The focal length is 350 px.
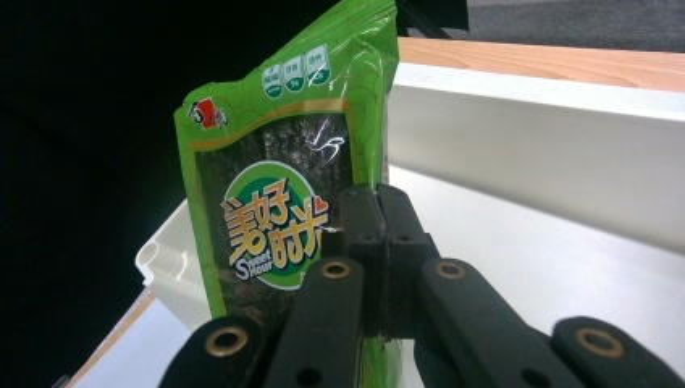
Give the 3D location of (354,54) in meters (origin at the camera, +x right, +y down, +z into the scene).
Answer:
(0.004, -0.044, 0.112)

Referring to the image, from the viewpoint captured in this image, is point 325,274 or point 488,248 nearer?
point 325,274

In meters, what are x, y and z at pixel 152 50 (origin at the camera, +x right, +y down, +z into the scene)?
(-0.460, -0.347, 0.848)

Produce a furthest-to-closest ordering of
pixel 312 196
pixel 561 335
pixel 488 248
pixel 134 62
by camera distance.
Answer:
pixel 134 62 > pixel 488 248 > pixel 312 196 > pixel 561 335

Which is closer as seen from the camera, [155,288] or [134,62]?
[155,288]

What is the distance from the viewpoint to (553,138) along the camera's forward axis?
0.586ft

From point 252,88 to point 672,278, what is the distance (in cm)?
21.8

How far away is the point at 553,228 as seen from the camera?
8.27 inches

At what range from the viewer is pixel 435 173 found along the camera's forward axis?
26.3 centimetres

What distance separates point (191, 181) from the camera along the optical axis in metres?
0.151

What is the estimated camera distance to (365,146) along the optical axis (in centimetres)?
11.4

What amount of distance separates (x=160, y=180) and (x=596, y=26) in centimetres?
144.9

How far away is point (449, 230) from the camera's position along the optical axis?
0.237 m

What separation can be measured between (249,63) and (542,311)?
3.259ft

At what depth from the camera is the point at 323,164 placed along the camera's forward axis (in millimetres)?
121

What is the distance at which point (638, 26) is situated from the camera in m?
1.081

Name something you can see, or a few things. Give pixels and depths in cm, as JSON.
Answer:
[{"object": "green snack packet", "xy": [275, 210], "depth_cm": 13.2}]

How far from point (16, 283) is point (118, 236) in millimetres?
229
